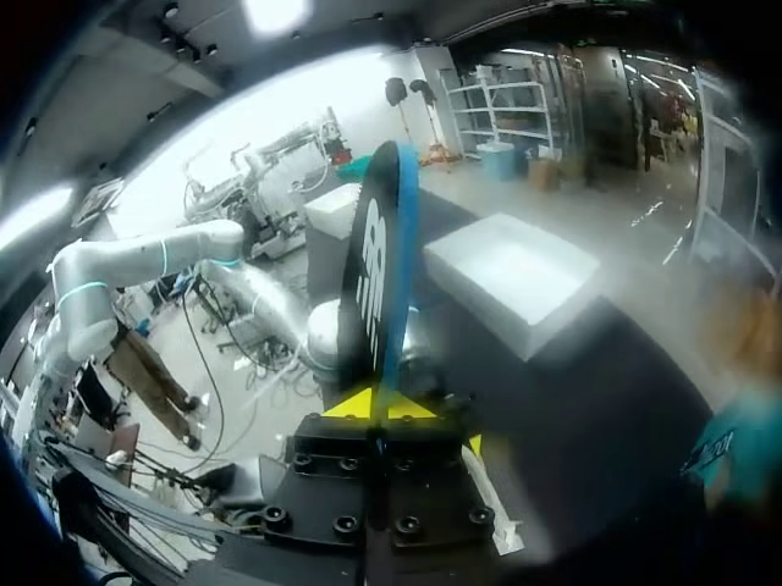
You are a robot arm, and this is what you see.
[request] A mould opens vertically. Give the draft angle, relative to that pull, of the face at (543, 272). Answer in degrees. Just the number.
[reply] 89
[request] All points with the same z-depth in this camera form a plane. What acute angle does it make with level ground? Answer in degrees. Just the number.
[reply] 52
